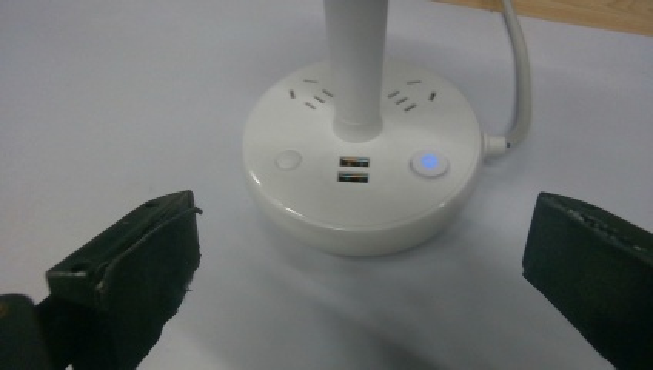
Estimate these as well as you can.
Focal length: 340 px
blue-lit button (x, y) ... (428, 164)
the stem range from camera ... 12.6 cm
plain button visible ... Yes
